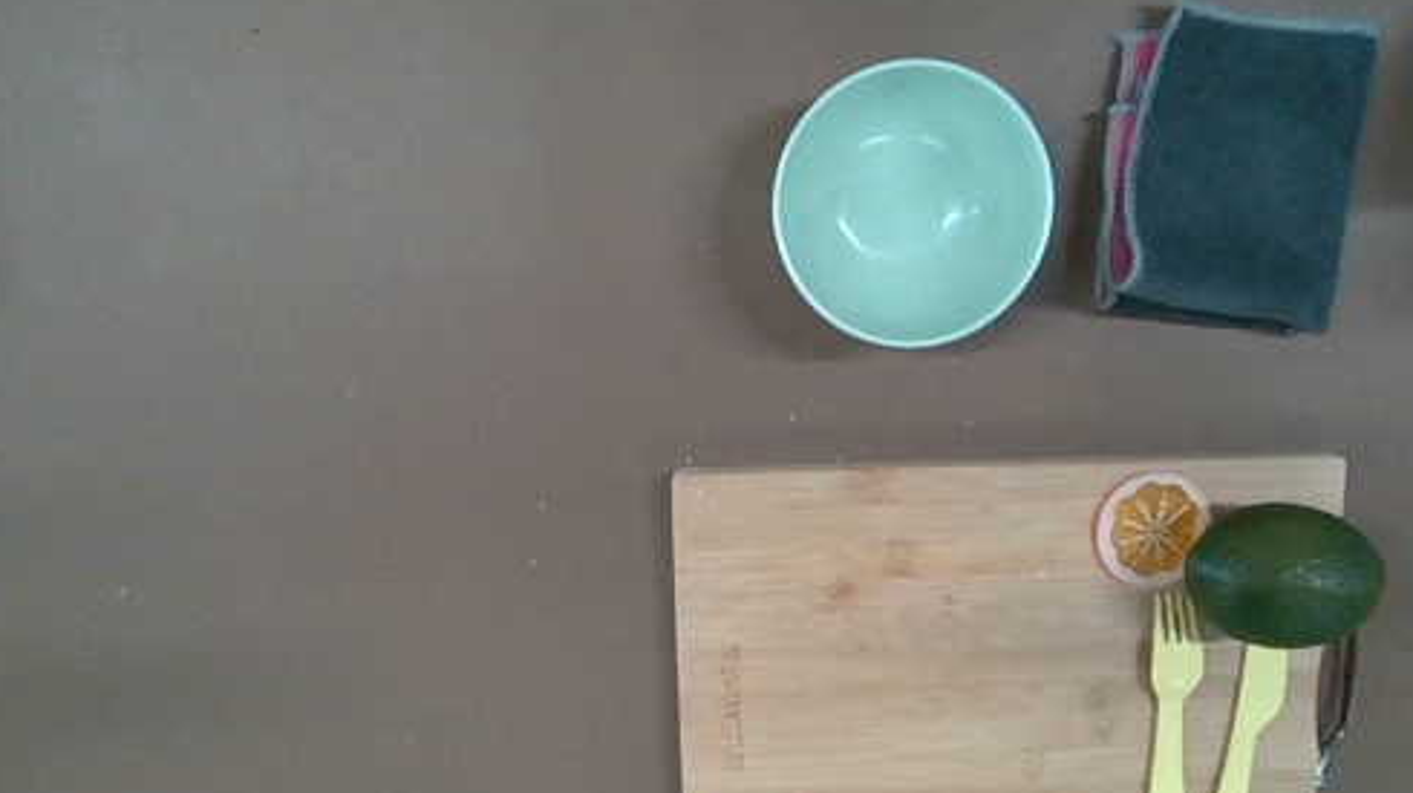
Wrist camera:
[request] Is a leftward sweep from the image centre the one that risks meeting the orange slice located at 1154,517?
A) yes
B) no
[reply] B
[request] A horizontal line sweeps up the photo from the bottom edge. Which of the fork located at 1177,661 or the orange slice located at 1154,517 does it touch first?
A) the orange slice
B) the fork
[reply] B
